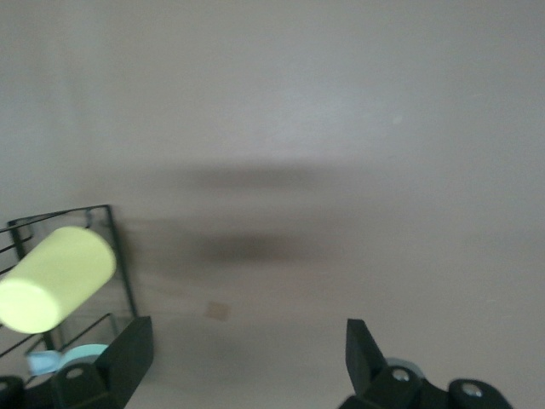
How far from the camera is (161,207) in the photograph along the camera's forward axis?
409 mm

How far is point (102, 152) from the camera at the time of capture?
40.0 centimetres

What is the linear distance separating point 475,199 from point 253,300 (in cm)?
30.2

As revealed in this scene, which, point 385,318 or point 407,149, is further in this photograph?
point 385,318

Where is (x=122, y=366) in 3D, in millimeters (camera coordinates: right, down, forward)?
(-56, 59, 119)

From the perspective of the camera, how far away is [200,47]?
0.375 metres

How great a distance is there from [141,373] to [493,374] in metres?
0.484

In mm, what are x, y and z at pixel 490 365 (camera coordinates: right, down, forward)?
(286, 212, 434)

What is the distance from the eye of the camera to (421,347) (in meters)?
0.433

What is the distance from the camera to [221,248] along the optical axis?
416 mm

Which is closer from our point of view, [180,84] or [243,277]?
[180,84]

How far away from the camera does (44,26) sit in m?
0.376

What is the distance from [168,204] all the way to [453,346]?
41.3 cm

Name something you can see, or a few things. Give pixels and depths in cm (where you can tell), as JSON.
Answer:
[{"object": "yellow cup", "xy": [52, 279], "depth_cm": 26.9}, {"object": "holder", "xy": [118, 254]}]

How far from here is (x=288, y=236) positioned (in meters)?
0.411

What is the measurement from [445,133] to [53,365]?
470mm

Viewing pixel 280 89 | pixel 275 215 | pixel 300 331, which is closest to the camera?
pixel 280 89

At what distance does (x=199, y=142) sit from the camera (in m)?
0.394
